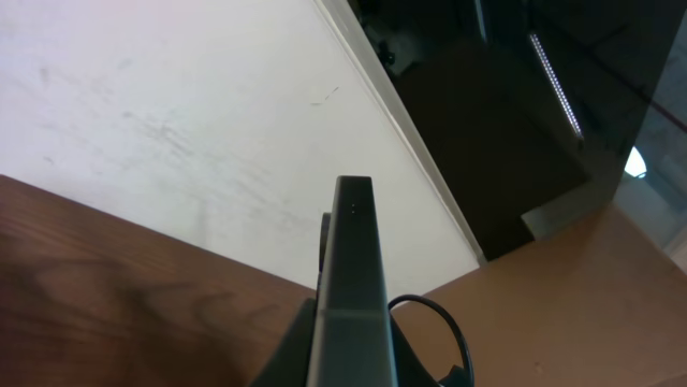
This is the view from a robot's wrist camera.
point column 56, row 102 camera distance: 0.31m.
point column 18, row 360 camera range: 0.29m.
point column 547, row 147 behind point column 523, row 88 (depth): 0.16m.
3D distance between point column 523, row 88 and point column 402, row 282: 0.60m.
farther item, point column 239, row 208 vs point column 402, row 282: Point column 402, row 282.
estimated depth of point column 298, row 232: 0.61m.
